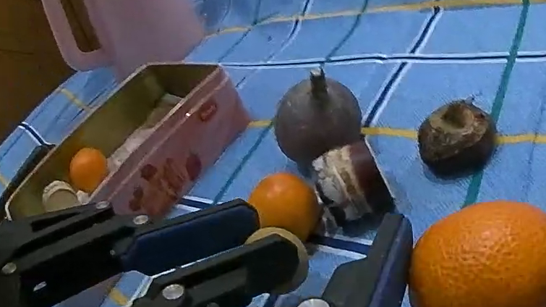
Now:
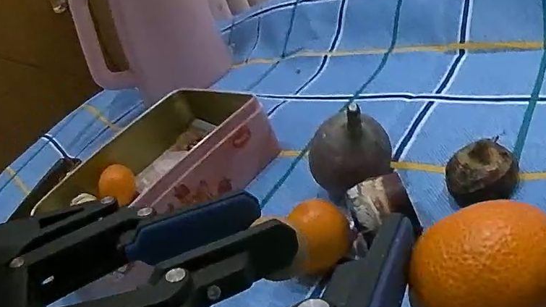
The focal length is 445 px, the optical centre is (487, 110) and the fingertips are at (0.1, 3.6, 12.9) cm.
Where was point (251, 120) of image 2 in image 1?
[217, 91]
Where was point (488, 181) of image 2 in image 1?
[463, 146]
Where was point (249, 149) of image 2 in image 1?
[217, 122]
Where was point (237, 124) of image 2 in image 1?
[203, 97]
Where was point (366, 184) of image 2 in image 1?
[332, 154]
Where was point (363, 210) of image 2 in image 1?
[329, 182]
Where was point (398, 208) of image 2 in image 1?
[367, 181]
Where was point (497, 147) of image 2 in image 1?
[472, 109]
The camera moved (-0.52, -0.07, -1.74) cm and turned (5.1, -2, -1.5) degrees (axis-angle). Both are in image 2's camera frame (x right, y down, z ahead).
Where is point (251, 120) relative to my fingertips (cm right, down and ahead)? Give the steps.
Same point in image 1: (217, 91)
Lens distortion: too large to triangulate
Depth: about 28.6 cm
Right of the camera: about -16.9 cm
Down from the camera: about 0.7 cm
From the fingertips = (right, down, depth) - fingertips = (-16.9, 0.7, 28.6) - (0.1, 3.6, 12.9) = (-17.0, -2.9, 15.7) cm
Between the fingers? no
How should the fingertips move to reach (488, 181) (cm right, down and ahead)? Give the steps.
Same point in image 1: (463, 146)
Lens distortion: small
Corrected for the turn = (463, 146) rotated by (-5.1, 2, 1.5) degrees = (477, 186)
Disparity in x = 477 - 488 = -11 px
Pixels from centre = 477 - 487 = -10 px
Depth = (focal length * move right - pixels from centre * move ahead) / disparity = (445 * (-0.52) - (-10) * (-1.74)) / (-11) = (-231.4 - 17.4) / (-11) = -248.8 / (-11) = 22.6 cm
Right of the camera = (x - centre x) * depth / focal length = (488 - 487) * 22.6 / 445 = 0.1 cm
Down from the camera = (y - centre y) * depth / focal length = (181 - 110) * 22.6 / 445 = 3.6 cm
From the fingertips = (right, down, depth) - fingertips = (0.1, 3.6, 22.6) - (0.1, 3.6, 12.9) = (0.0, 0.0, 9.7) cm
Between the fingers? no
